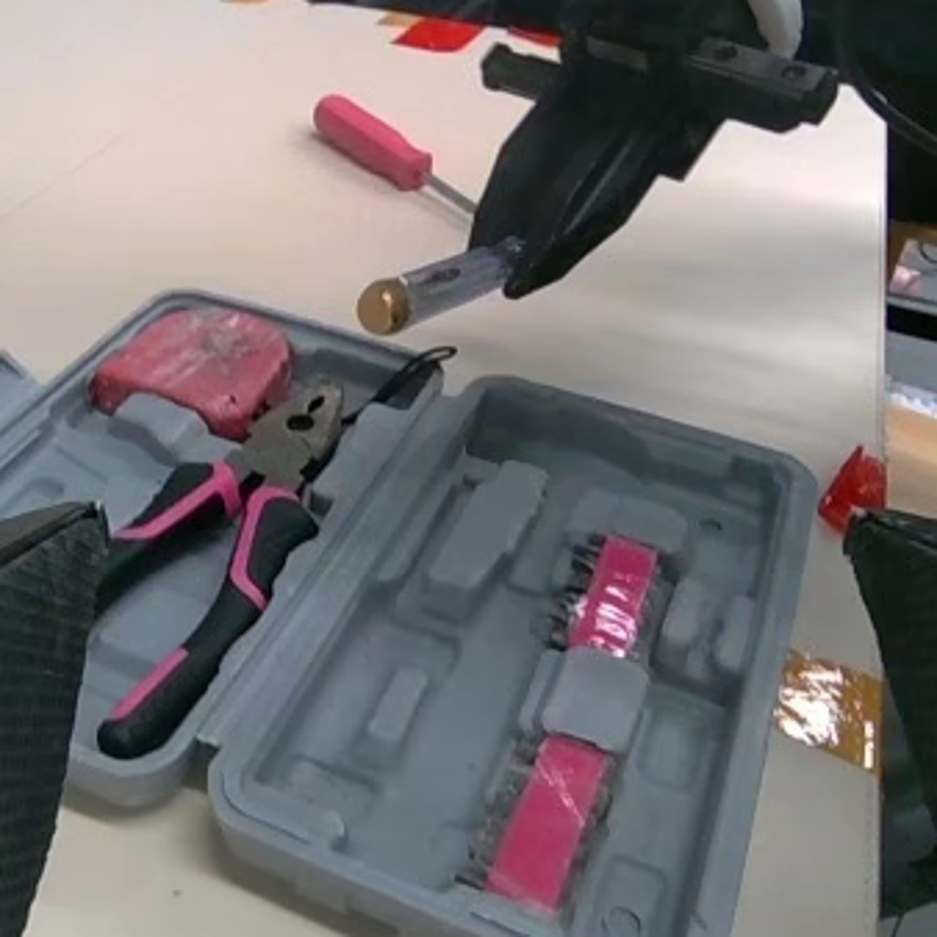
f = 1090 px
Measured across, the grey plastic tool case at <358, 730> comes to 17.4 cm.
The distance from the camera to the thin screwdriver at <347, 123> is 56.6 cm.
